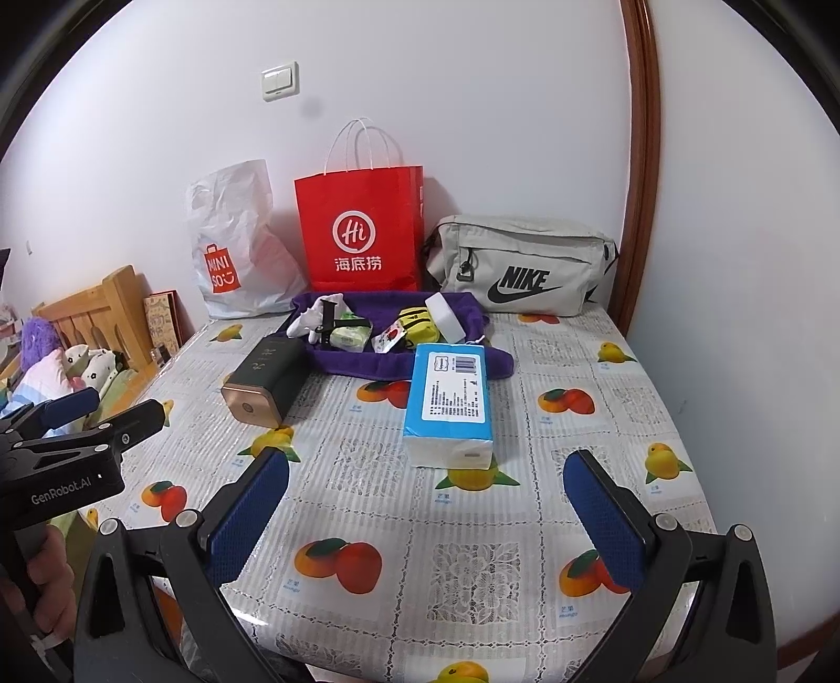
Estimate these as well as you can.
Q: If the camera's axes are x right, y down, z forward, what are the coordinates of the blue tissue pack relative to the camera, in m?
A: (0.020, 0.072, 0.311)
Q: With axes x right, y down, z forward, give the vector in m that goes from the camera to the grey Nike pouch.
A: (0.162, -0.171, 0.567)
